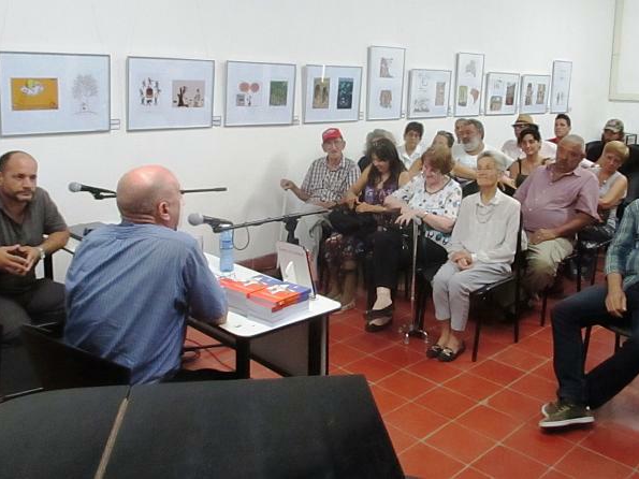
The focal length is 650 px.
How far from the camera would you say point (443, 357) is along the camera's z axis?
386 centimetres

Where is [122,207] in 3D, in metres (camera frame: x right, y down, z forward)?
(-0.66, -0.11, 2.18)

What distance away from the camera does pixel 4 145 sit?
3929 mm

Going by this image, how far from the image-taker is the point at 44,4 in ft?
13.0

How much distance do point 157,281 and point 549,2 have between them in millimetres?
7386

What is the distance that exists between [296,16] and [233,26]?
646 millimetres

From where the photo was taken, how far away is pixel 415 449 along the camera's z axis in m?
2.89

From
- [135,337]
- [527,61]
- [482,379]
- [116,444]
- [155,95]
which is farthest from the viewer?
[527,61]

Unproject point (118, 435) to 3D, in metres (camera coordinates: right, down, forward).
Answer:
(-0.35, 0.34, 1.14)

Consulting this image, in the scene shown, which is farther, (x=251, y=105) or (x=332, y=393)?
(x=251, y=105)

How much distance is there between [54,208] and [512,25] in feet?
19.3

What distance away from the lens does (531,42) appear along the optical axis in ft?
25.6

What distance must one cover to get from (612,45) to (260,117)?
253 inches

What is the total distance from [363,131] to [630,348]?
3564 millimetres

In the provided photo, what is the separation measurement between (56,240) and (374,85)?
3.52 meters

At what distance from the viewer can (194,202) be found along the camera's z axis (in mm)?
4995

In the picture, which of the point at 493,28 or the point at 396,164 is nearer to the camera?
the point at 396,164

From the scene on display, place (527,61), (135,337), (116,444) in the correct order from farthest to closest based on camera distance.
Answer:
(527,61) → (135,337) → (116,444)

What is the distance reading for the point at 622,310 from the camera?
3139 mm

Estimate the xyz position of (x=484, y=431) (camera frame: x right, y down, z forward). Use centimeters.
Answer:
(78, 90, 306)

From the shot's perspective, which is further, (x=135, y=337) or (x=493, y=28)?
(x=493, y=28)

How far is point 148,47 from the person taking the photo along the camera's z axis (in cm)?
448

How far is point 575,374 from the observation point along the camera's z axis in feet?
10.4
